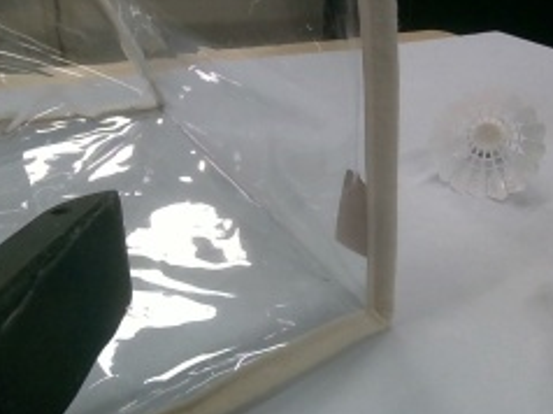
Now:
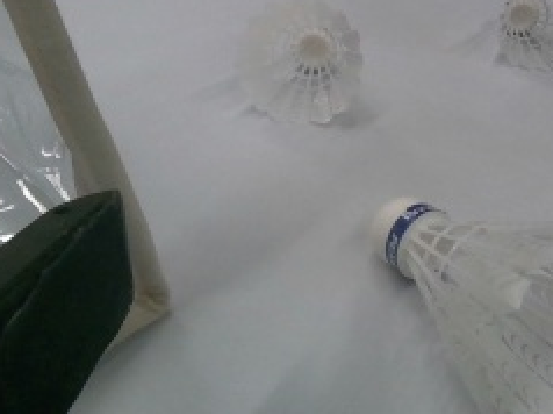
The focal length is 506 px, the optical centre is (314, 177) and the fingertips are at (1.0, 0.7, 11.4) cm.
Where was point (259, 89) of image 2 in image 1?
[444, 163]
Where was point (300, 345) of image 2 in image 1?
[503, 374]
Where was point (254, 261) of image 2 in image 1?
[453, 301]
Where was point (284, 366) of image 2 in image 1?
[491, 388]
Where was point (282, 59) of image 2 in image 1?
[459, 140]
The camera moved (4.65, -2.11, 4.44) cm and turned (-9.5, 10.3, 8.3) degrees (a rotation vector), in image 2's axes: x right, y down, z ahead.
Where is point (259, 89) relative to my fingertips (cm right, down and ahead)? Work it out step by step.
In image 1: (444, 163)
Lens distortion: small
Corrected for the turn = (444, 163) rotated by (9.5, -10.3, -8.3) degrees = (343, 67)
Shift in x = 343 - 259 = 84 px
Pixels from centre = 343 - 314 = 29 px
Depth = (focal length × move right - pixels from centre × move ahead) / shift = (506 × 4.65 - 29 × 4.44) / 84 = (2352.9 - 128.76) / 84 = 2224.14 / 84 = 26.5 cm
Right of the camera = (x - centre x) × depth / focal length = (259 - 314) × 26.5 / 506 = -2.9 cm
Down from the camera = (y - centre y) × depth / focal length = (89 - 177) × 26.5 / 506 = -4.6 cm
From the fingertips = (right, down, depth) - fingertips = (-2.9, -4.6, 26.5) - (1.0, 0.7, 11.4) = (-3.9, -5.3, 15.1) cm
Between the fingers? no
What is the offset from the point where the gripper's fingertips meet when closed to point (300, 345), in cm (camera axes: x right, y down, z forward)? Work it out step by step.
In image 1: (503, 374)
Lens distortion: small
Corrected for the turn = (503, 374) rotated by (9.5, -10.3, -8.3) degrees = (417, 255)
Shift in x = 417 - 300 = 117 px
Pixels from centre = 417 - 314 = 103 px
Depth = (focal length × move right - pixels from centre × move ahead) / shift = (506 × 4.65 - 103 × 4.44) / 117 = (2352.9 - 457.32) / 117 = 1895.58 / 117 = 16.2 cm
Right of the camera = (x - centre x) × depth / focal length = (300 - 314) × 16.2 / 506 = -0.4 cm
Down from the camera = (y - centre y) × depth / focal length = (345 - 177) × 16.2 / 506 = 5.4 cm
From the fingertips = (right, down, depth) - fingertips = (-0.4, 5.4, 16.2) - (1.0, 0.7, 11.4) = (-1.4, 4.7, 4.8) cm
Between the fingers? no
